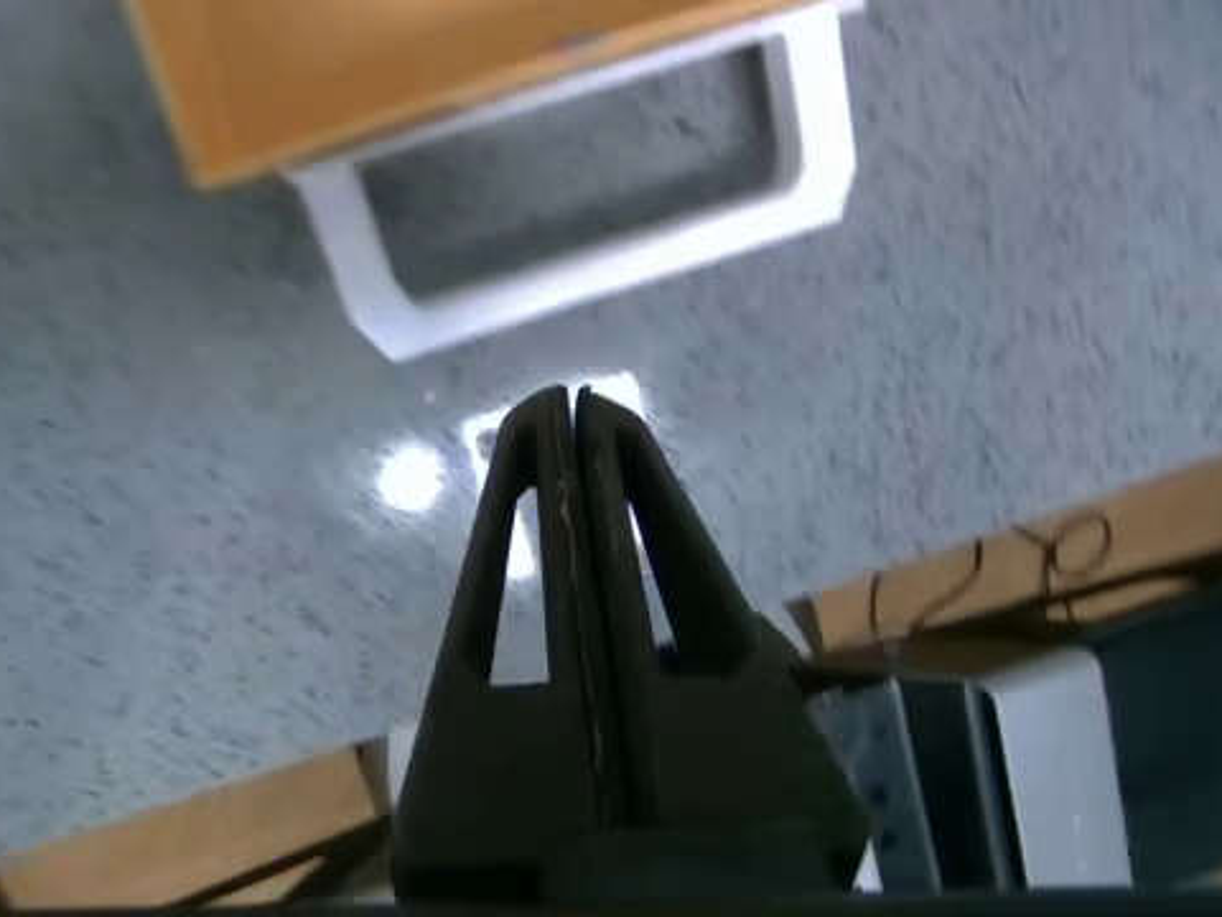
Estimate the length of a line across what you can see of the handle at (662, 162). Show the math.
True size ≈ 14.5 cm
Opposite edges: (331, 269), (845, 104)
Size in pixels = sqrt((845 - 331)^2 + (269 - 104)^2) = 540 px
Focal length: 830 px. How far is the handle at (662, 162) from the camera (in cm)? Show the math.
Depth = focal length * true size / size in pixels = 830 * 14.5 / 540 = 22.3 cm
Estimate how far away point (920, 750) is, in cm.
38.8
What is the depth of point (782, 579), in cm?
30.1
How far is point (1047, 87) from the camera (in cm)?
26.1
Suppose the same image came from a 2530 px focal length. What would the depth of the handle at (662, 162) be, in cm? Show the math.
Depth = focal length * true size / size in pixels = 2530 * 14.5 / 540 = 67.9 cm
